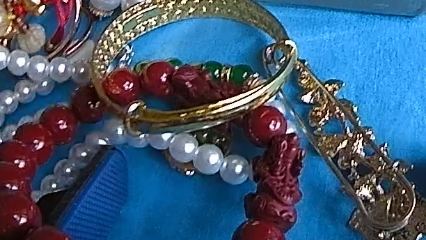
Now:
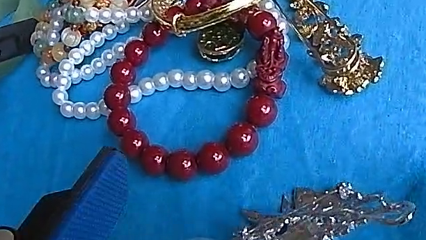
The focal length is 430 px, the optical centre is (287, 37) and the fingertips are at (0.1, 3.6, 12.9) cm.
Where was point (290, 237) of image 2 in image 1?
out of view
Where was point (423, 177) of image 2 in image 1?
out of view
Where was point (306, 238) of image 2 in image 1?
out of view
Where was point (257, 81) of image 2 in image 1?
[256, 201]
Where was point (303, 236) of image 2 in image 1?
out of view
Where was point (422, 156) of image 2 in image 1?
out of view
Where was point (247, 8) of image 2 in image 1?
[248, 107]
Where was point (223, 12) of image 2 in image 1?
[215, 110]
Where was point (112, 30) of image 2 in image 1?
[29, 89]
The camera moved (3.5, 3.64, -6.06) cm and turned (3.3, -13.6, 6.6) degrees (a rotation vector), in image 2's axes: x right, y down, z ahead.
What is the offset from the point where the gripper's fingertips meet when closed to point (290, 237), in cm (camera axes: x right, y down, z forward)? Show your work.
Same point in image 1: out of view, so can't triangulate
Depth ~ 11.5 cm
Right of the camera ~ 0.1 cm
Down from the camera ~ 5.8 cm
From the fingertips = (right, down, depth) - fingertips = (0.1, 5.8, 11.5) - (0.1, 3.6, 12.9) = (0.0, 2.2, -1.4) cm
Would closing now pinch that exact spot? maybe
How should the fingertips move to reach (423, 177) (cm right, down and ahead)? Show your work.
Same point in image 1: out of view, so can't triangulate
Depth ~ 12.5 cm
Right of the camera ~ 4.3 cm
Down from the camera ~ 4.4 cm
From the fingertips = (right, down, depth) - fingertips = (4.3, 4.4, 12.5) - (0.1, 3.6, 12.9) = (4.2, 0.8, -0.4) cm
Would closing now pinch that exact spot? maybe
